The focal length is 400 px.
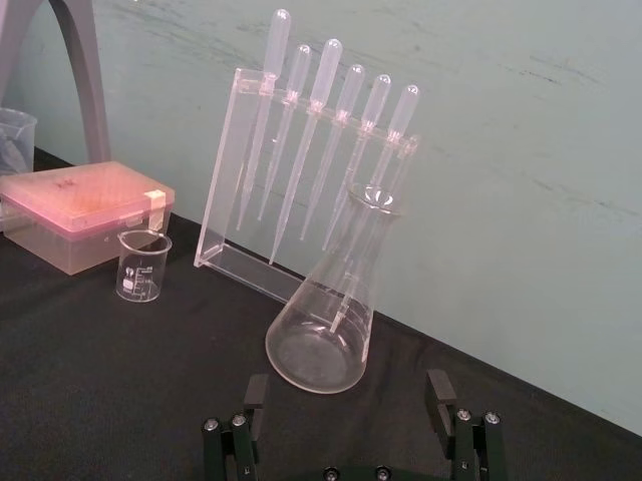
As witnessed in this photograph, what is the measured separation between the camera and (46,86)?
2.567ft

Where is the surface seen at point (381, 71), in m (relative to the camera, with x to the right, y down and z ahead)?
(0.084, -0.261, 0.585)

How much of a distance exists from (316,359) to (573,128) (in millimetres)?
476

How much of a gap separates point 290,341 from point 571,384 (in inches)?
22.22

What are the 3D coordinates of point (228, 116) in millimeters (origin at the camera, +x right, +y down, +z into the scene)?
(-81, -109, 328)

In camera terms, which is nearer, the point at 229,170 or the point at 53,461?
the point at 53,461

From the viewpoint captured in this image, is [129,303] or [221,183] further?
[221,183]

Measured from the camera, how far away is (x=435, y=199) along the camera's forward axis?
2.020 ft

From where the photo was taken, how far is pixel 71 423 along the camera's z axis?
222mm

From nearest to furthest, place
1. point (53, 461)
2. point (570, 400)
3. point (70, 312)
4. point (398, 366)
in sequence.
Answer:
point (53, 461) < point (70, 312) < point (398, 366) < point (570, 400)

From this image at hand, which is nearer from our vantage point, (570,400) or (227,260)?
(227,260)

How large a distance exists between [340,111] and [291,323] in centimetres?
17.7

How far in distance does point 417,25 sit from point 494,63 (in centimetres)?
11.8

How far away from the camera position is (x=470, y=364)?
0.394 meters

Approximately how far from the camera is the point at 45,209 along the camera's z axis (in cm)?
30.7

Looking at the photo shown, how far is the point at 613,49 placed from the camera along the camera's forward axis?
1.599ft

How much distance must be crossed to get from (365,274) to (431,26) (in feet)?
1.429

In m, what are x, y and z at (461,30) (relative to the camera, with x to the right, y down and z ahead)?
(0.186, -0.295, 0.532)

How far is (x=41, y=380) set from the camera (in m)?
0.238

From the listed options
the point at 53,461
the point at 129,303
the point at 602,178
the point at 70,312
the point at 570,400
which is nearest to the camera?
the point at 53,461

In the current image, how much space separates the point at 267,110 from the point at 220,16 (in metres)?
0.407

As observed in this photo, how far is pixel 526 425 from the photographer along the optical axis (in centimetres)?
34.1

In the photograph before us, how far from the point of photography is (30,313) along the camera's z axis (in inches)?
10.91
